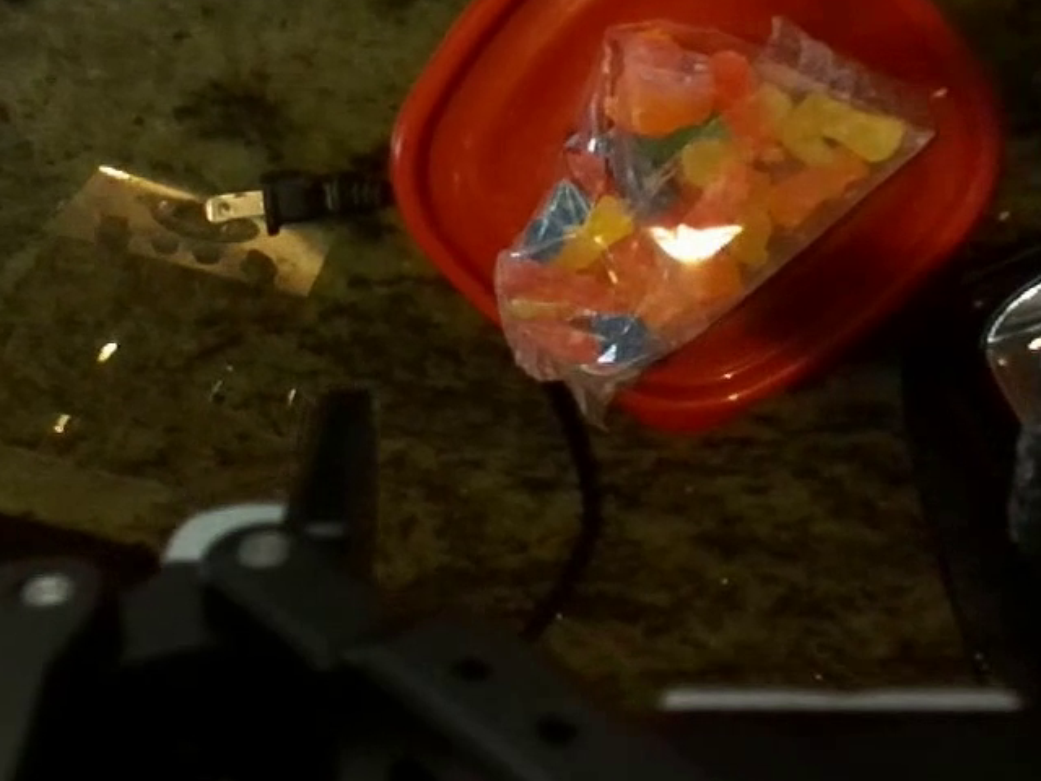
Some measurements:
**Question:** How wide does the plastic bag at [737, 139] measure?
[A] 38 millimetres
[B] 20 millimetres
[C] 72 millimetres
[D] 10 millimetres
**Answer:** [C] 72 millimetres

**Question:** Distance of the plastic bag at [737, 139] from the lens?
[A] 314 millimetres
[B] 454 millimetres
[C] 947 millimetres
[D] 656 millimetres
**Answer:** [A] 314 millimetres

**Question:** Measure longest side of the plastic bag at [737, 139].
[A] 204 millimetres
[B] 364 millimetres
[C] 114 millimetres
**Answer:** [C] 114 millimetres

